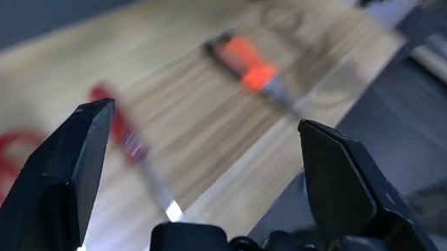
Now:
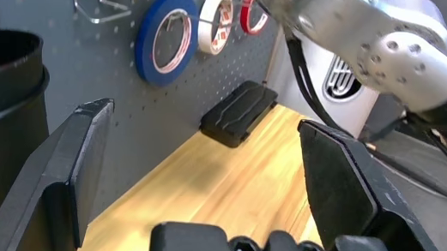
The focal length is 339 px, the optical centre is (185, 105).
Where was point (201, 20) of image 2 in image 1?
out of view
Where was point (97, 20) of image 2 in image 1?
out of view
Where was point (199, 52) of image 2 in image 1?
out of view
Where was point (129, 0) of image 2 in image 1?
out of view
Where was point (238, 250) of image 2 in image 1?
on the gripper
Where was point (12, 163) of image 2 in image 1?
out of view
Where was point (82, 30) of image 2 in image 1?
out of view
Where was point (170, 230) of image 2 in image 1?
on the gripper
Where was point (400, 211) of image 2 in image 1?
on the gripper
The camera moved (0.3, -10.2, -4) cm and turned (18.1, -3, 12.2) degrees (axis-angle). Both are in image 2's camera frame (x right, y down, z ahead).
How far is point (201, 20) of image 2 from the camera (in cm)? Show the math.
Match in image 1: out of view, so can't triangulate
Depth by eye ≈ 44.2 cm
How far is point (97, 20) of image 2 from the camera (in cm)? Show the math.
Match in image 1: out of view, so can't triangulate
Depth by eye ≈ 31.3 cm
